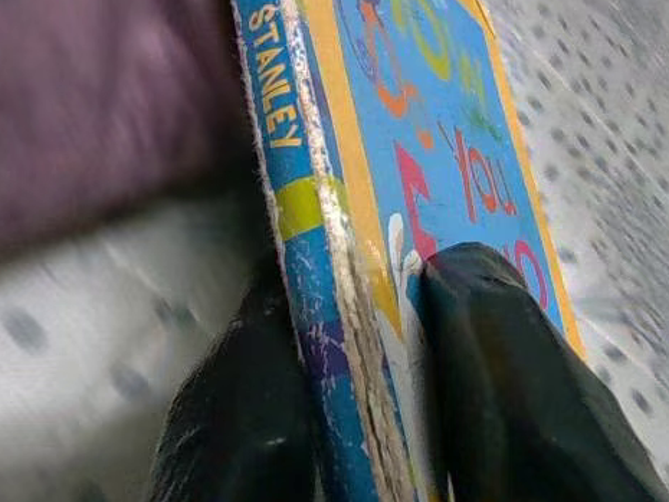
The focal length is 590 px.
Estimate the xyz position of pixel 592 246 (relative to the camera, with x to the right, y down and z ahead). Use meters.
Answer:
(0.091, -0.002, 0.206)

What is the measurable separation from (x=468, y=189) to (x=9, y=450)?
107 mm

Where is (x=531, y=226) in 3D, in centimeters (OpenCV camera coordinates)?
(6.0, -0.7, 17.7)

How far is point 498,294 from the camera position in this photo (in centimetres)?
7.5

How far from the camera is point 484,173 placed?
0.157 meters

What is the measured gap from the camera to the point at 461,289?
7.8 centimetres

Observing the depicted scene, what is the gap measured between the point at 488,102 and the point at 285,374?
0.466ft

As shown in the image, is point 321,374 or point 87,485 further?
point 87,485

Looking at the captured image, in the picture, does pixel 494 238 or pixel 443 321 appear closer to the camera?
pixel 443 321

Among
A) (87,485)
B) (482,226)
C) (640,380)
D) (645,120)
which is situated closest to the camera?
(87,485)

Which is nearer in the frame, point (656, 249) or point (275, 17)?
point (275, 17)

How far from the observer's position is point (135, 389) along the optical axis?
0.334ft

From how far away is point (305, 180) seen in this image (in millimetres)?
72

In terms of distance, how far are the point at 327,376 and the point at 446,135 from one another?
0.090 meters

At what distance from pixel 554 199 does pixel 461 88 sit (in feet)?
0.212

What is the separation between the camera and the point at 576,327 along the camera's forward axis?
7.30 inches

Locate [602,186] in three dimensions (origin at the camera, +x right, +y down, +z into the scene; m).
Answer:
(0.103, -0.025, 0.222)

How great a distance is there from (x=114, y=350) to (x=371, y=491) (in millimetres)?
58

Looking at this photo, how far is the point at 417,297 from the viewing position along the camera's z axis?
8.7cm

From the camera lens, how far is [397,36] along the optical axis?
13.1cm

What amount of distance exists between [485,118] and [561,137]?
0.061 metres

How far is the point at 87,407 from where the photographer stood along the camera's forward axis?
9.7cm

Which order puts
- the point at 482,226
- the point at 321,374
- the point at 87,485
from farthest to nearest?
the point at 482,226 → the point at 87,485 → the point at 321,374
